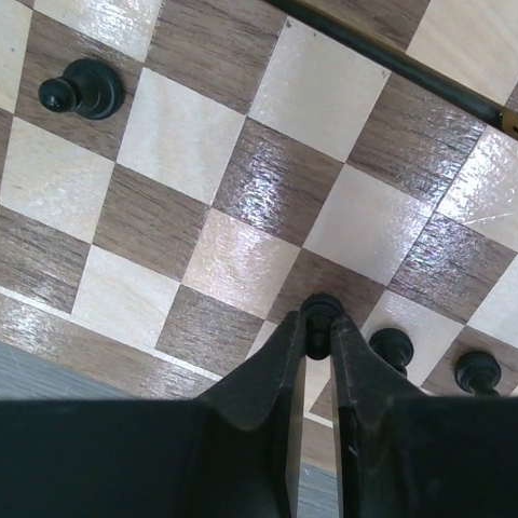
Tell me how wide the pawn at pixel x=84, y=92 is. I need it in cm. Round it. about 2 cm
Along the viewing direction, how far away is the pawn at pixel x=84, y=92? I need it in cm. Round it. about 12 cm
